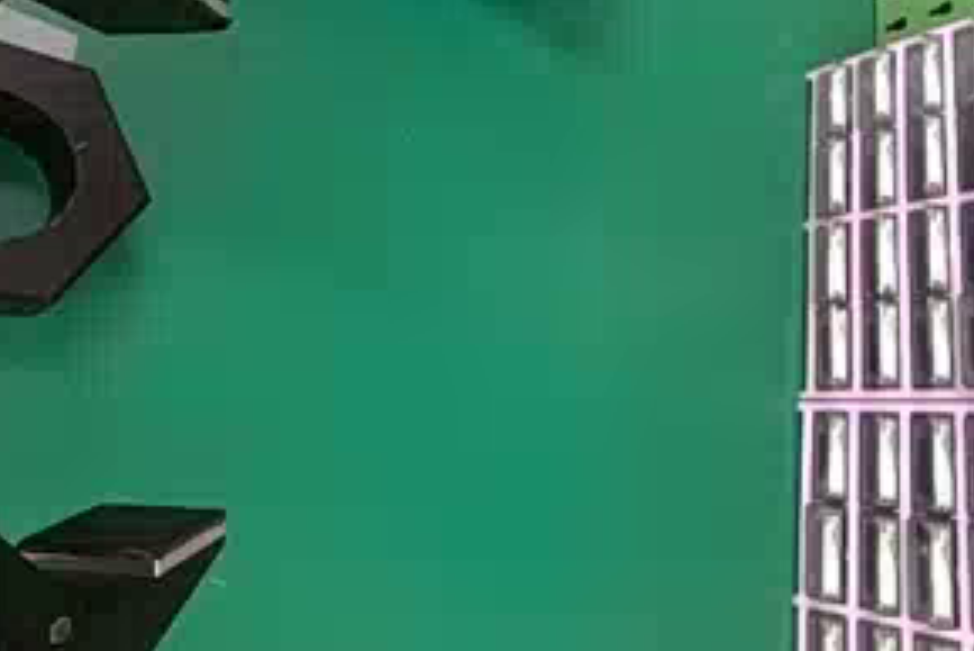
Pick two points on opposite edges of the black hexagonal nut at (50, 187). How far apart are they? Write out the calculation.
Physical span ≈ 8.4 cm
Endpoints: (49, 57), (52, 300)
Apparent span = √((52 − 49)² + (300 − 57)²) = 243 px
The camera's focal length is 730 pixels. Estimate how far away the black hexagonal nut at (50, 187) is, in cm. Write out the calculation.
Distance from the camera = focal length × physical span / apparent span = 730 × 8.4 / 243 = 25.2 cm
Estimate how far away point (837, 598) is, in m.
0.577
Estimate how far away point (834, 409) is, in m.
0.622
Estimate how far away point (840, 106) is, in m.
0.691
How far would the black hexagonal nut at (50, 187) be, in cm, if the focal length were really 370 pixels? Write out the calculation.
Distance from the camera = focal length × physical span / apparent span = 370 × 8.4 / 243 = 12.8 cm
